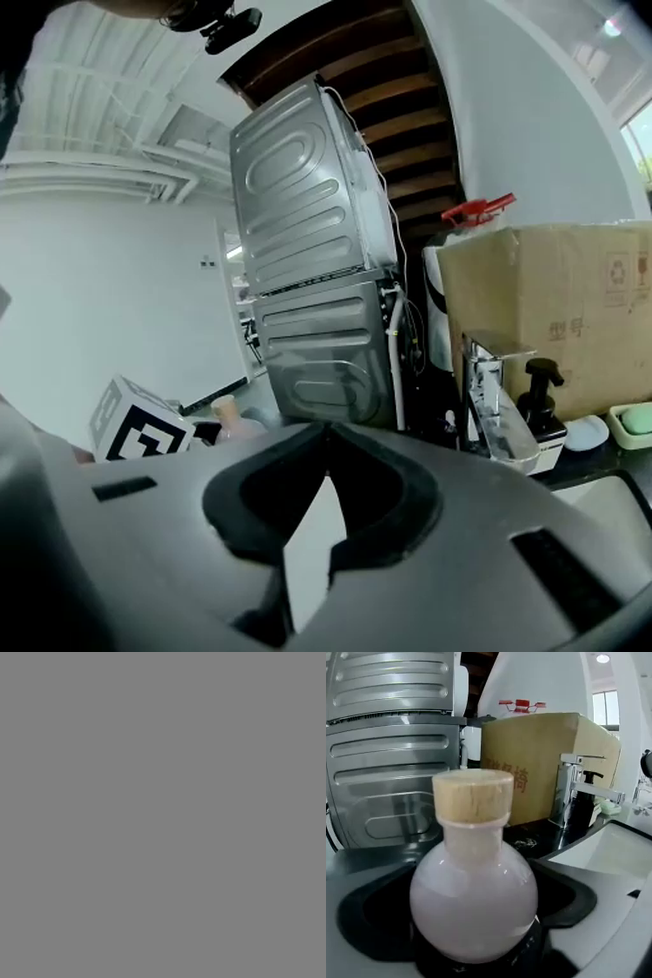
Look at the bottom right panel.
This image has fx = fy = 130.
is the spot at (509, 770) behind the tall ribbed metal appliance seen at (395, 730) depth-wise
yes
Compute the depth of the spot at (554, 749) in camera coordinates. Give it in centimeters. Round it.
about 33 centimeters
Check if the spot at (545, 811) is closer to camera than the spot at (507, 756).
yes
